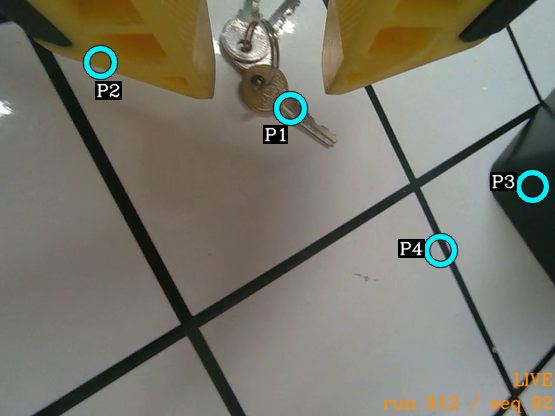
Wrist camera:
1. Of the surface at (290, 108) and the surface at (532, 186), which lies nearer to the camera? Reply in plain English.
The surface at (290, 108) is closest.
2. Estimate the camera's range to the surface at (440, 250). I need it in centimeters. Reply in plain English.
About 13.9 cm from the camera.
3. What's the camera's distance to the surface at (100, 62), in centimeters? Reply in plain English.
7.0 cm or so.
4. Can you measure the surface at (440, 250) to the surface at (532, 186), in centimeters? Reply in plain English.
roughly 5.1 cm
